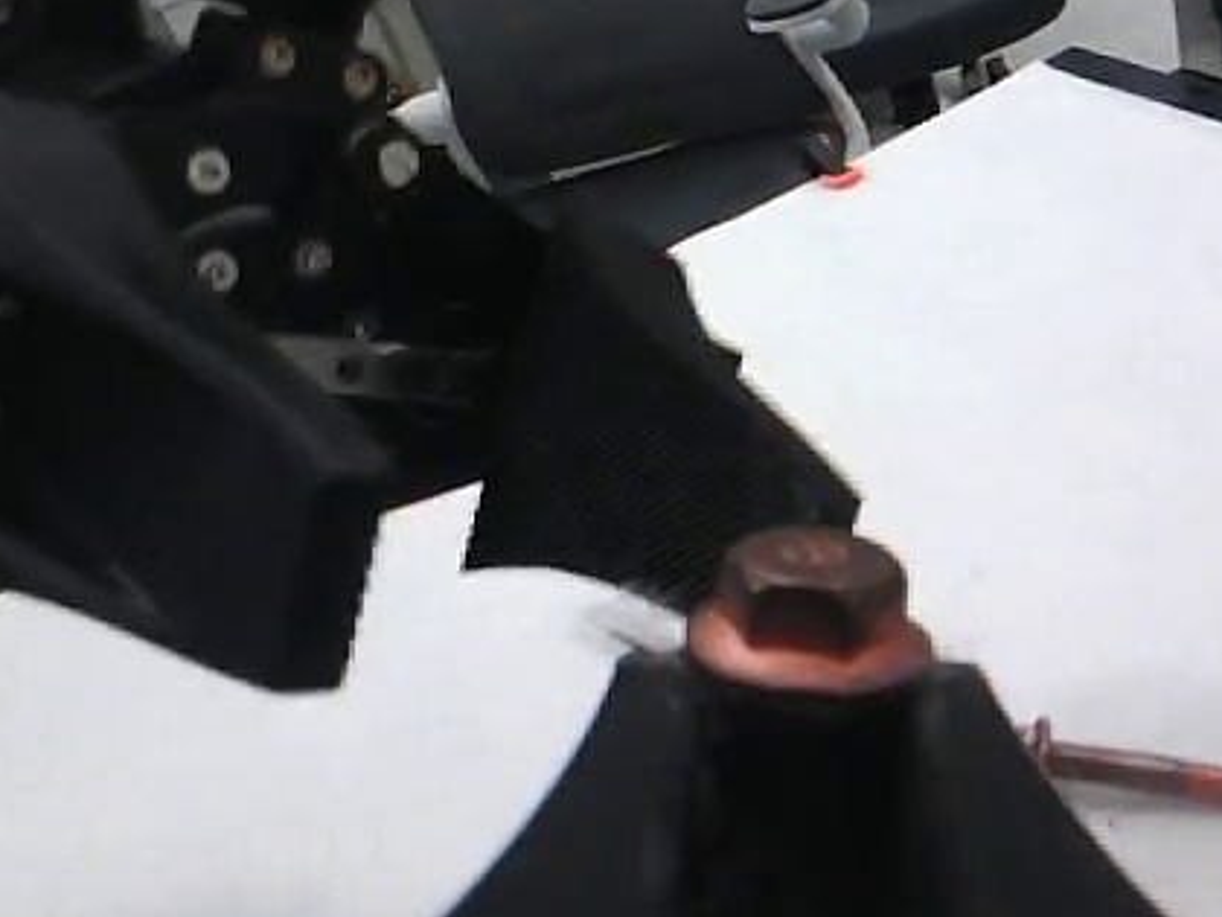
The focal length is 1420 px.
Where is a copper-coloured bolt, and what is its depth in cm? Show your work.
Location: (804, 615)
Edge pixels: (699, 611), (906, 611)
Span in the image = 906 − 699 = 207 px
True span ≈ 1.7 cm
Distance = focal length × true span / span in the image = 1420 × 1.7 / 207 = 11.7 cm
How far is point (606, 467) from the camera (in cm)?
21.1
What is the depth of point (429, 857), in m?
0.433
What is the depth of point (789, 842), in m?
0.107
